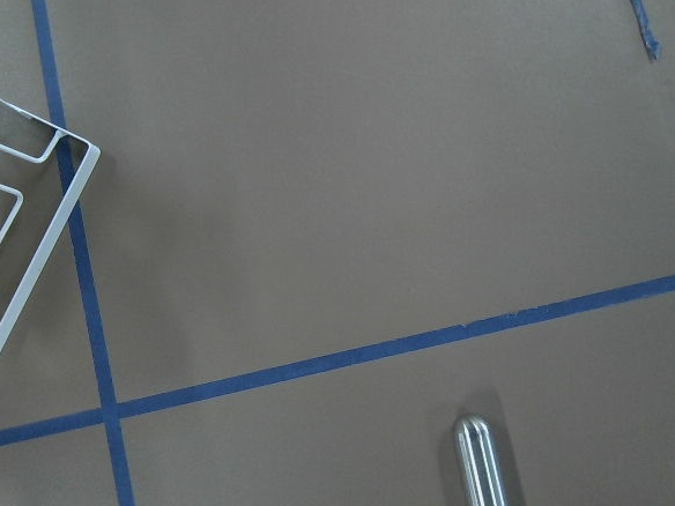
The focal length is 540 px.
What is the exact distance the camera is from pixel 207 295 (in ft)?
1.158

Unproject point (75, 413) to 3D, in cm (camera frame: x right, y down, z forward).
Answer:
(-17.0, 10.4, 34.8)

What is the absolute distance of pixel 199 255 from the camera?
35.5 centimetres

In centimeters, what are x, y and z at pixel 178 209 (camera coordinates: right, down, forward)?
(-10.6, -2.9, 35.9)

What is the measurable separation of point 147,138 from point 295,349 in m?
0.174

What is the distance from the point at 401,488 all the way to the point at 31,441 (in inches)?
9.43

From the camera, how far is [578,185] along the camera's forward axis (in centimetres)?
35.3

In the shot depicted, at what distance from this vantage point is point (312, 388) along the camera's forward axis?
0.345m

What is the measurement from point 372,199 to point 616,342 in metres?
0.180

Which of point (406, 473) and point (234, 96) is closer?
point (406, 473)

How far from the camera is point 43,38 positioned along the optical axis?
1.226 ft

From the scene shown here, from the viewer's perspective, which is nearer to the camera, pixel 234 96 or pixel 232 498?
pixel 232 498

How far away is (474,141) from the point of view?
358 mm

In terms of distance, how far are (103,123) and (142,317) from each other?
0.445ft

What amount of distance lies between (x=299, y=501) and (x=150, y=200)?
0.218 m

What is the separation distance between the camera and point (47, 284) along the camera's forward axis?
35.6 cm

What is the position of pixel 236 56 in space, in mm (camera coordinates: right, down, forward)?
(-69, -135, 368)

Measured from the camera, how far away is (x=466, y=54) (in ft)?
1.194

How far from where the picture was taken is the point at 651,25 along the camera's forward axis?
0.363 metres

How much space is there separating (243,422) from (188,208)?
14.4 centimetres
